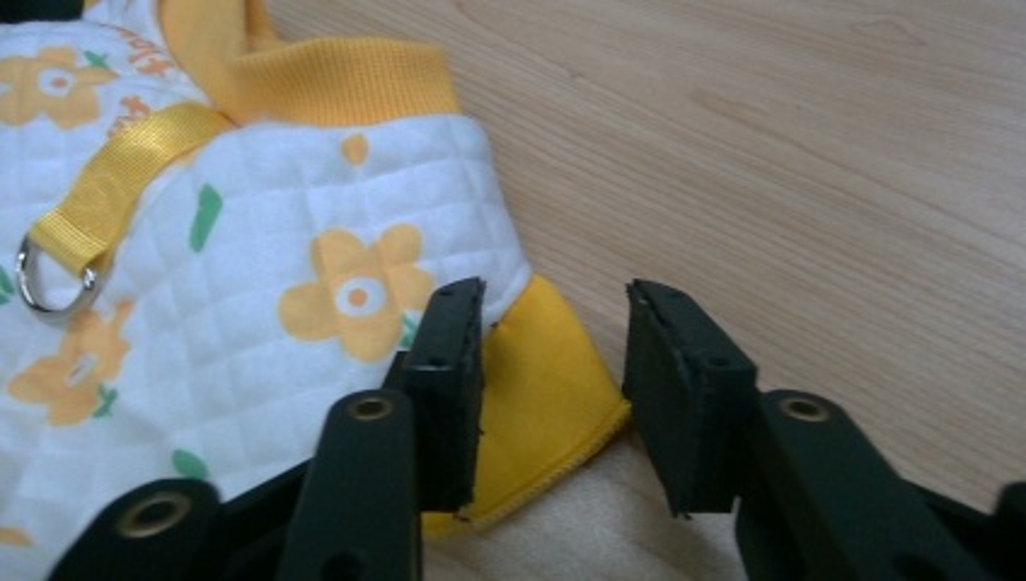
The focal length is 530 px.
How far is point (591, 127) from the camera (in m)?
0.150
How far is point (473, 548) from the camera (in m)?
0.096
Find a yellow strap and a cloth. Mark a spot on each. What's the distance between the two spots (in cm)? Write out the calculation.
Yellow strap: at (81, 231), depth ≈ 10.1 cm
Cloth: at (303, 228), depth ≈ 9.4 cm
Difference across the image ≈ 4.6 cm
Depth difference = 10.1 − 9.4 = 0.7 cm
Straight-line distance = √(difference across the image² + depth difference²) = √(4.6² + 0.7²) = 4.7 cm
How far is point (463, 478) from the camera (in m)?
0.072
